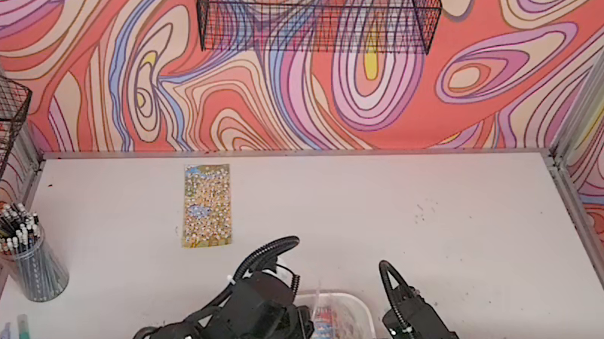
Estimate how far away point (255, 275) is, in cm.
62.3
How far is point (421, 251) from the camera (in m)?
1.069
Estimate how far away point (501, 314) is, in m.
0.979
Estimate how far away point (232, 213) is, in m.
1.126
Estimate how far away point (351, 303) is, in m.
0.933
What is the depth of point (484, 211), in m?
1.129
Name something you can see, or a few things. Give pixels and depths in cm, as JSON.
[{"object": "mesh pen cup", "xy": [42, 282], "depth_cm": 96.0}]
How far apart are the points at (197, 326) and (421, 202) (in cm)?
66.4
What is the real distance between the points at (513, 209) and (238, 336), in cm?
76.9
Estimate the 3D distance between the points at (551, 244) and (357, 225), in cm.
37.8
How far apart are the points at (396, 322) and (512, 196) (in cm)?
61.3
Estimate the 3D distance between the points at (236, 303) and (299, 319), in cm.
12.8
